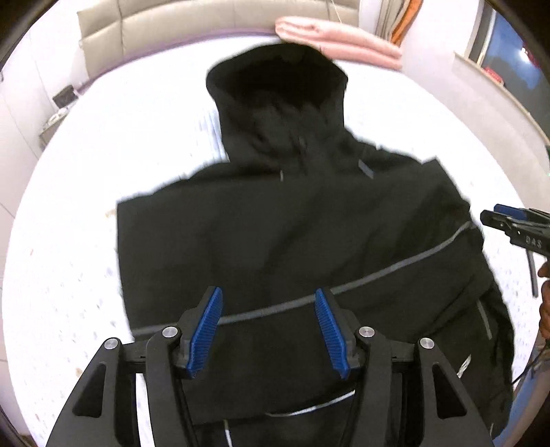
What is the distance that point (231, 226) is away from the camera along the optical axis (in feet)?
0.737

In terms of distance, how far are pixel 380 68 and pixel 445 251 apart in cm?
103.5

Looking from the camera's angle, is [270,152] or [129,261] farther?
[270,152]

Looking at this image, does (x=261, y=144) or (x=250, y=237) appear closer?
(x=250, y=237)

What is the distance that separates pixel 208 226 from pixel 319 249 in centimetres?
12.1

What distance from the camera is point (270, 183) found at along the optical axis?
255 mm

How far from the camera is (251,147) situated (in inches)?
10.75

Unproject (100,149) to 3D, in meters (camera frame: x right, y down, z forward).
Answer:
(-0.369, -0.187, 0.323)

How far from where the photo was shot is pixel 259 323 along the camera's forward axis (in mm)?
177

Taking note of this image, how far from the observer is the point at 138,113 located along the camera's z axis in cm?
38.4

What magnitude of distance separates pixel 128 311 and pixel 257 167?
22.3 centimetres

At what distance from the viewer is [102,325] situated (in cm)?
17.6

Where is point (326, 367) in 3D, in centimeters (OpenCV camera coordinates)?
(5.1, 11.9, 16.0)

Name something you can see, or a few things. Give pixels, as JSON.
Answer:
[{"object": "folded pink blanket", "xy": [341, 38]}, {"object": "beige padded headboard", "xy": [171, 27]}]

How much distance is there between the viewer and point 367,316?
0.600ft

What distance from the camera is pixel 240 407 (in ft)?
0.439

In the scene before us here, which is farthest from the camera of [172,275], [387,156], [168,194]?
[387,156]

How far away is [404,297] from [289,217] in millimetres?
157
